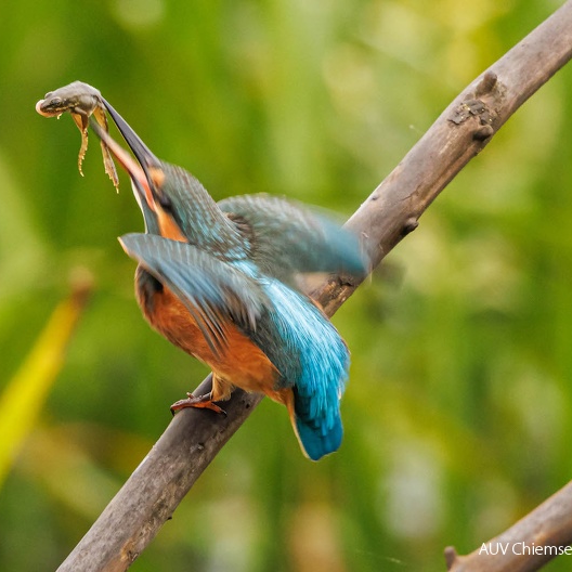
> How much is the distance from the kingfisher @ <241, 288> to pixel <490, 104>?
12.4 cm or so.
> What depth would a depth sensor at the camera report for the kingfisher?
It's roughly 62.1 cm from the lens.
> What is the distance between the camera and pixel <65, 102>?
Roughly 64.0 cm from the viewpoint.
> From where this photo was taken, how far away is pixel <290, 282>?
Around 67.3 cm.
